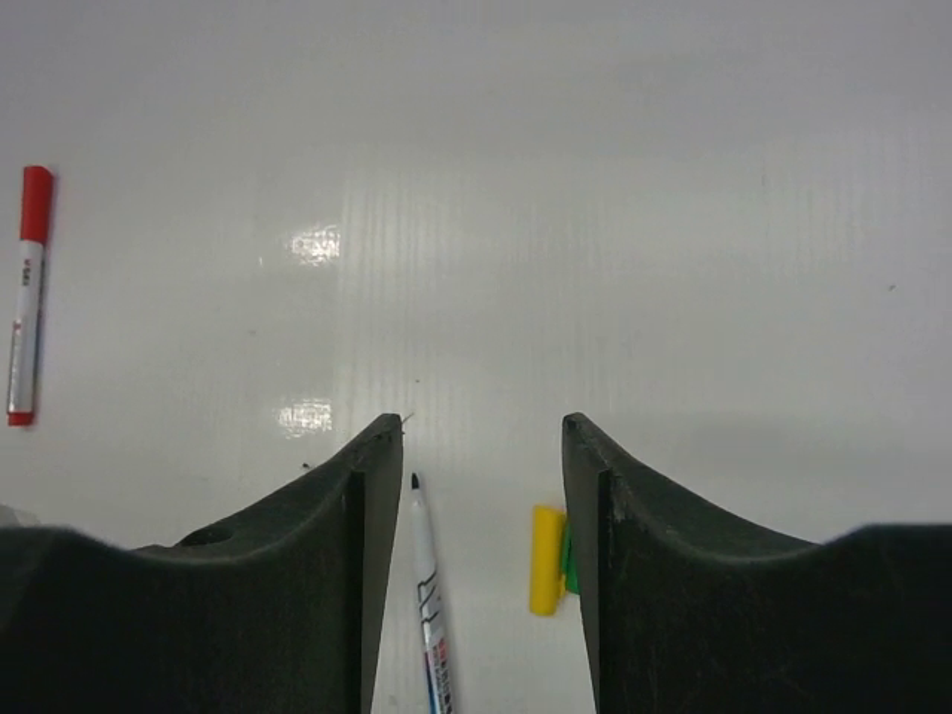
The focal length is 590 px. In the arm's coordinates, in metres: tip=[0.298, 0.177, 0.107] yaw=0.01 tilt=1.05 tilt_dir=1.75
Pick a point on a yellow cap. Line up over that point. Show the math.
Yellow cap: pixel (546, 580)
Where the gripper would land: (550, 432)
Gap right in the picture: about -0.002 m
Gap up in the picture: about -0.057 m
Picture right, in the arm's axes = (cos(yaw), sin(yaw)) = (cos(0.01), sin(0.01)) = (1.000, 0.010)
Picture up, in the arm's axes = (-sin(yaw), cos(yaw)) = (-0.010, 1.000)
Move = gap right * picture right + gap up * picture up = -0.002 * (1.000, 0.010) + (-0.057) * (-0.010, 1.000) = (-0.001, -0.057) m
New position = tip + move = (0.298, 0.177) + (-0.001, -0.057) = (0.297, 0.120) m
Length of the move = sqrt((-0.001)^2 + (-0.057)^2) = 0.057 m
Already lined up (within 0.02 m)? 0.057 >= 0.02, so no
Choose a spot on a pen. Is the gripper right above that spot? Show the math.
Pen: pixel (37, 179)
Where the gripper would land: (550, 432)
Gap right in the picture: about -0.277 m
Gap up in the picture: about 0.139 m
Picture right, in the arm's axes = (cos(yaw), sin(yaw)) = (cos(0.01), sin(0.01)) = (1.000, 0.010)
Picture up, in the arm's axes = (-sin(yaw), cos(yaw)) = (-0.010, 1.000)
Move = gap right * picture right + gap up * picture up = -0.277 * (1.000, 0.010) + 0.139 * (-0.010, 1.000) = (-0.278, 0.136) m
New position = tip + move = (0.298, 0.177) + (-0.278, 0.136) = (0.020, 0.313) m
Length of the move = sqrt((-0.278)^2 + 0.136^2) = 0.309 m
Lined up (within 0.02 m)? 0.309 >= 0.02, so no
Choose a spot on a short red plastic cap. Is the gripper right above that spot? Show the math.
Short red plastic cap: pixel (18, 417)
Where the gripper would land: (550, 432)
Gap right in the picture: about -0.284 m
Gap up in the picture: about 0.010 m
Picture right, in the arm's axes = (cos(yaw), sin(yaw)) = (cos(0.01), sin(0.01)) = (1.000, 0.010)
Picture up, in the arm's axes = (-sin(yaw), cos(yaw)) = (-0.010, 1.000)
Move = gap right * picture right + gap up * picture up = -0.284 * (1.000, 0.010) + 0.010 * (-0.010, 1.000) = (-0.284, 0.007) m
New position = tip + move = (0.298, 0.177) + (-0.284, 0.007) = (0.014, 0.184) m
Length of the move = sqrt((-0.284)^2 + 0.007^2) = 0.284 m
Lined up (within 0.02 m)? 0.284 >= 0.02, so no
